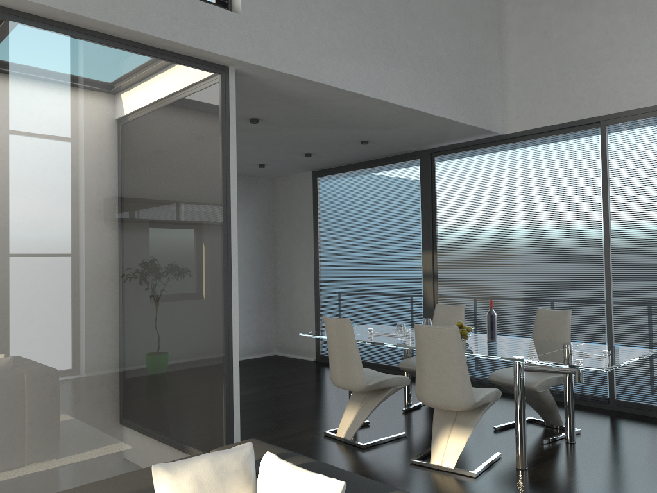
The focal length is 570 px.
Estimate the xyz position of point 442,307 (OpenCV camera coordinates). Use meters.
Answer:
(1.11, 0.59, 5.54)

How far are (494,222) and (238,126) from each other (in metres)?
2.86

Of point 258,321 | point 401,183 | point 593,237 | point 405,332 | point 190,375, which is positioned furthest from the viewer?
point 258,321

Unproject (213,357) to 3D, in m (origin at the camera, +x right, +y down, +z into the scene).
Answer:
(-0.73, 0.71, 3.64)

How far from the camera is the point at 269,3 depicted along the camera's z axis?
152 inches

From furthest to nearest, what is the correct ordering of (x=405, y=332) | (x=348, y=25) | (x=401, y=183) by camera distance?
(x=401, y=183), (x=405, y=332), (x=348, y=25)

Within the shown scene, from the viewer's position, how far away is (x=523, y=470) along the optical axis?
372 centimetres

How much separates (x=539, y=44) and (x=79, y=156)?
4.60m

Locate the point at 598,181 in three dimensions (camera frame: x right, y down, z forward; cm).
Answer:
(251, -60, 528)

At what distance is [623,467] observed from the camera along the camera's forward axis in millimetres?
3762

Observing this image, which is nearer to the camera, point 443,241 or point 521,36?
point 521,36

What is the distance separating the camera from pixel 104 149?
320 cm

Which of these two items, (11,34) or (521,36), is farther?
(521,36)

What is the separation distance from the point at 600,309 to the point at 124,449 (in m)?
4.23

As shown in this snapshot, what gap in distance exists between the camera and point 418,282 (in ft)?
22.2

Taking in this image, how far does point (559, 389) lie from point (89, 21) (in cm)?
503

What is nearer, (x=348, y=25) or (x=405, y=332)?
(x=348, y=25)

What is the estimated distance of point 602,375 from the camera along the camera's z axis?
5.24 metres

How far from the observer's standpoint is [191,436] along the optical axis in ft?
11.5

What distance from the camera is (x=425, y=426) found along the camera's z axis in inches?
188

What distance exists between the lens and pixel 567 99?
5.50 meters

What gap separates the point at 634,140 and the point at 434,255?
2.41m

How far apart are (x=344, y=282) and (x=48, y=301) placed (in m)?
5.00
